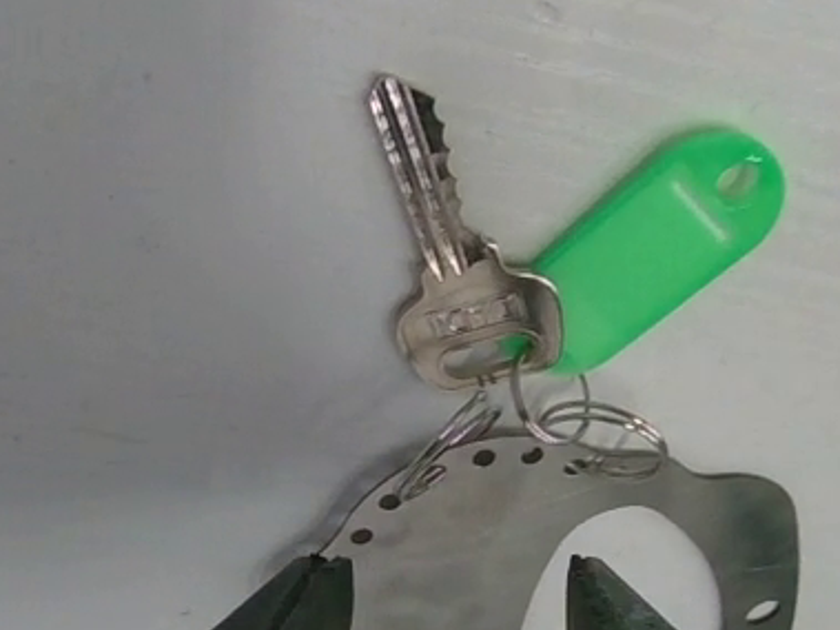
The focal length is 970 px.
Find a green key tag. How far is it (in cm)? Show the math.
Pixel: (683, 218)
Edge pixels: (563, 311), (767, 150)
Apparent size = sqrt((767 - 563)^2 + (311 - 150)^2) = 260 px
Physical size ≈ 3.7 cm
Depth = focal length * physical size / apparent size = 970 * 3.7 / 260 = 13.8 cm
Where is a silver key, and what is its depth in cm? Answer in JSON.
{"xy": [482, 318], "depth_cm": 14.6}
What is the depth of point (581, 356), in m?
0.16
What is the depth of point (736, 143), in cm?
13.2
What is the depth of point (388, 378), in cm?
15.3
